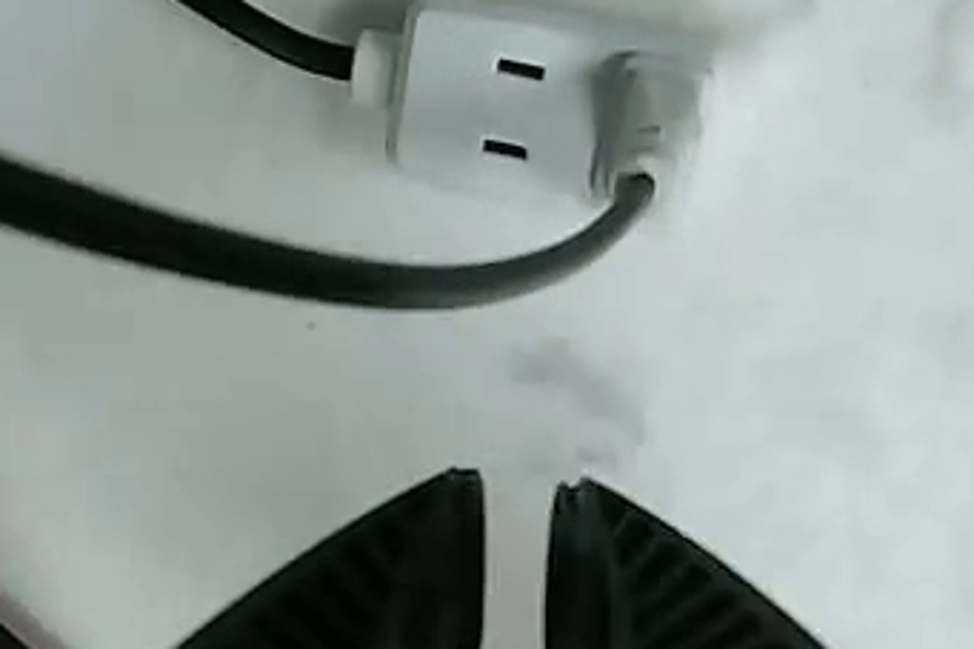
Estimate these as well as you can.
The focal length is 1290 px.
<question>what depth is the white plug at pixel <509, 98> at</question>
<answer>Approx. 205 mm.</answer>
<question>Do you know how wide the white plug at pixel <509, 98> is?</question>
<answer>Approx. 29 mm.</answer>
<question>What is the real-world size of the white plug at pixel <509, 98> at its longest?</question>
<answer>Approx. 54 mm.</answer>
